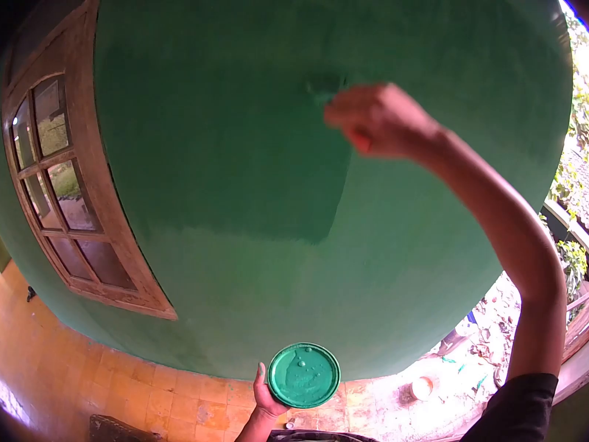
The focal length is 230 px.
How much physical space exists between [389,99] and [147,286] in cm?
81.5

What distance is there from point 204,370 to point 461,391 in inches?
76.17

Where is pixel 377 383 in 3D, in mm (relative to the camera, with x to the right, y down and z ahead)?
(574, 1118, 1190)

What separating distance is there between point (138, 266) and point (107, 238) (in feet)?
0.455

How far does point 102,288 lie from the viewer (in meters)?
0.681

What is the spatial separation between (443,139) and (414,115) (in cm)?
4.2

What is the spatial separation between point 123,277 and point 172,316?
247mm

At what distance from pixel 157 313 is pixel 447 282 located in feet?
3.501

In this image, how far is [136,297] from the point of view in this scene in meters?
0.683

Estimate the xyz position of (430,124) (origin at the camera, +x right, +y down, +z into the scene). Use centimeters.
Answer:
(15.2, -11.1, 20.4)

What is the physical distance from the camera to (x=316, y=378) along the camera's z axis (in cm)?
45.0

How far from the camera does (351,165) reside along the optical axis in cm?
39.9

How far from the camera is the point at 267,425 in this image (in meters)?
0.348

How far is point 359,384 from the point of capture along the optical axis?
1.202m

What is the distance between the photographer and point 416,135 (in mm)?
206

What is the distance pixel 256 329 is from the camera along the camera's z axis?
0.755m

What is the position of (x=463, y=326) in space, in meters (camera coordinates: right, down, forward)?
(1.239, 0.759, 1.175)

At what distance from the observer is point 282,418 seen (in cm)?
100.0

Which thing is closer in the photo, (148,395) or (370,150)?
(370,150)
